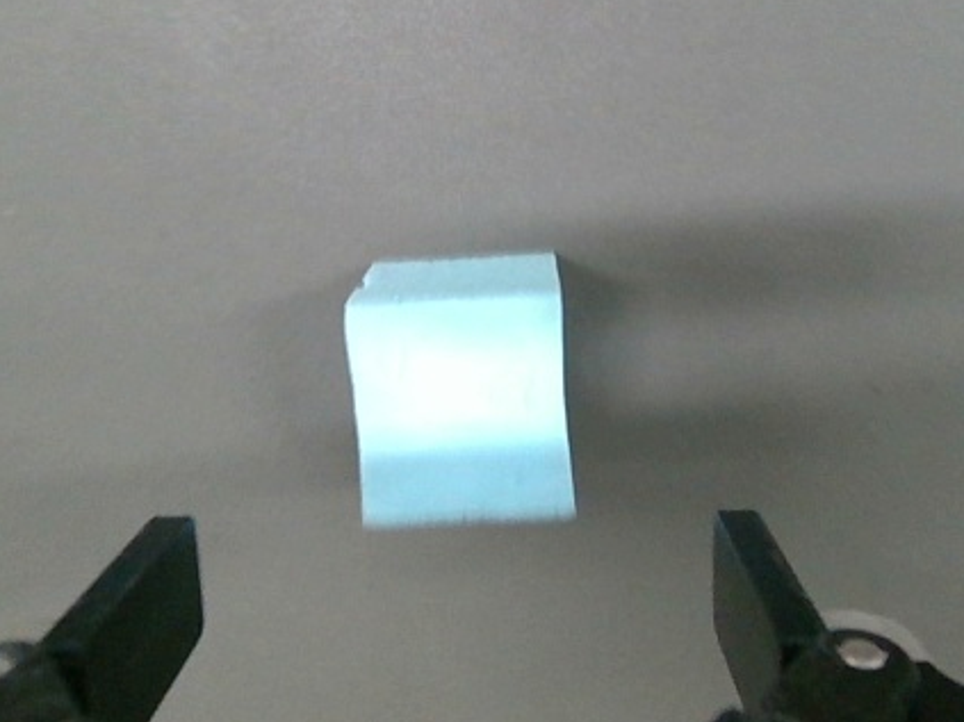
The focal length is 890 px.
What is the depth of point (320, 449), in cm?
29.7
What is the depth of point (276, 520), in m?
0.301
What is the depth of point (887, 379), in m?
0.290
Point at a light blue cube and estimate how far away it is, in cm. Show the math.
Pixel: (454, 340)
Edges: (353, 397), (561, 385)
Span in pixels = sqrt((561 - 353)**2 + (397 - 385)**2) = 208 px
Actual span ~ 5.4 cm
Depth = focal length * actual span / span in pixels = 890 * 5.4 / 208 = 23.1 cm
